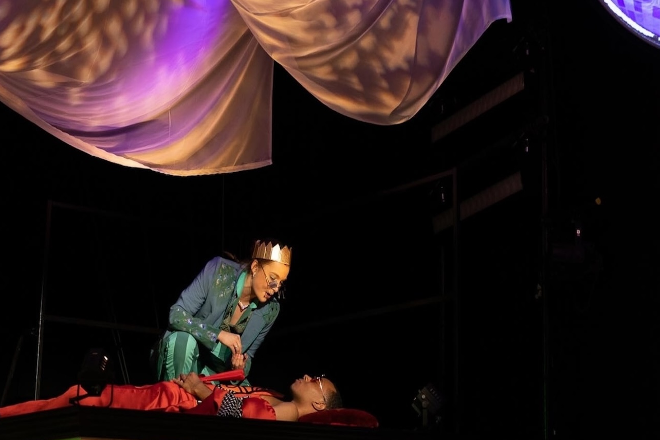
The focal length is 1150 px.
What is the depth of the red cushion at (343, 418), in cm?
413.3
